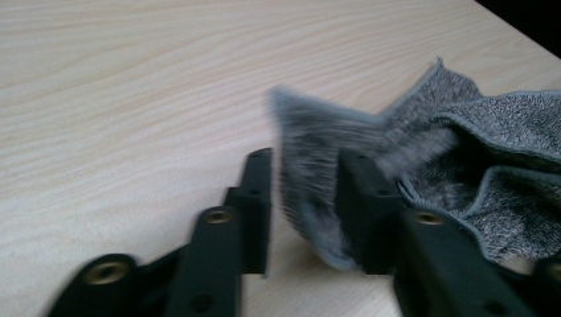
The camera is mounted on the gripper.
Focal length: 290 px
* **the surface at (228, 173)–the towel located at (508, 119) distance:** 7.7 inches.
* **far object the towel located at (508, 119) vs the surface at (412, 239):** The towel located at (508, 119).
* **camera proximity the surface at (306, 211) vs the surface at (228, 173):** The surface at (306, 211).
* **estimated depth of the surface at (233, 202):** 3.1 inches.
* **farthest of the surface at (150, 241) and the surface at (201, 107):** The surface at (201, 107).
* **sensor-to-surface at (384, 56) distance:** 11.3 inches.
